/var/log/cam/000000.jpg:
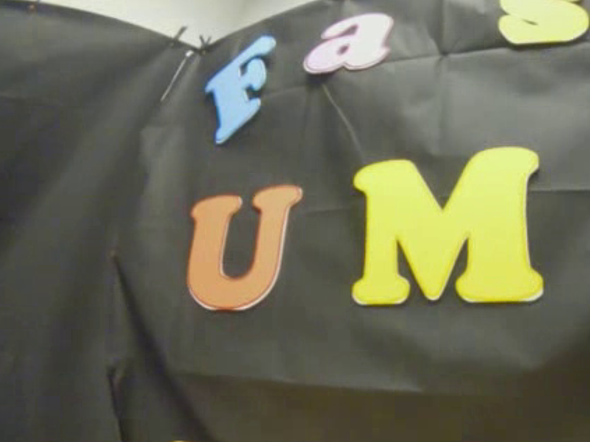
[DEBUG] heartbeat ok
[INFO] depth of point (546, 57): 78.2 centimetres.
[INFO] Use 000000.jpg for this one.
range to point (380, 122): 95.4 centimetres.
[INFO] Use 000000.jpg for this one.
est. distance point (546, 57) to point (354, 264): 62.1 centimetres.
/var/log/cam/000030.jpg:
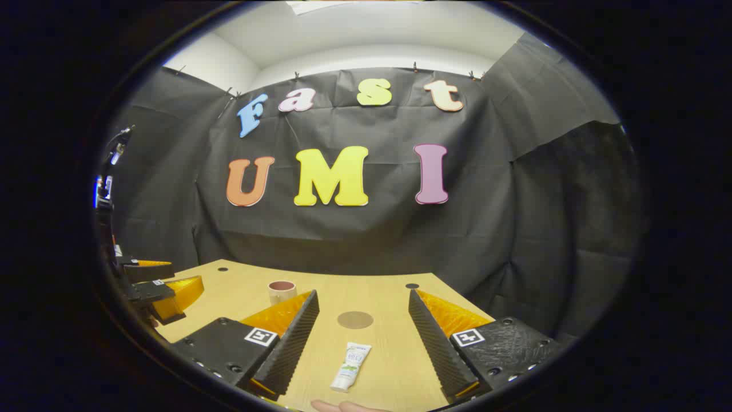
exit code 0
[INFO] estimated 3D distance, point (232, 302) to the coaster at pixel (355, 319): 36.9 centimetres.
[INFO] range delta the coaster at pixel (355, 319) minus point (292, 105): -49.8 centimetres.
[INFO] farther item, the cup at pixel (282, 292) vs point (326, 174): Point (326, 174).
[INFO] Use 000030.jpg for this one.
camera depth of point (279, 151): 88.1 centimetres.
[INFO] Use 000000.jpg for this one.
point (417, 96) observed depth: 92.3 centimetres.
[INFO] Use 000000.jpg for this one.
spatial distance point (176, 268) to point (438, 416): 82.1 centimetres.
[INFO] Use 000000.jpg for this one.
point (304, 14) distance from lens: 127.1 centimetres.
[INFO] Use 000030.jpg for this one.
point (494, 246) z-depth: 69.8 centimetres.
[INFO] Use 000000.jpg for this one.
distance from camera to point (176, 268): 121.6 centimetres.
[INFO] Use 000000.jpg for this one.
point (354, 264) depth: 88.0 centimetres.
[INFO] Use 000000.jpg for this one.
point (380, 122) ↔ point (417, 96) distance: 10.0 centimetres.
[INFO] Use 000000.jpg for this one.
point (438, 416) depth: 68.2 centimetres.
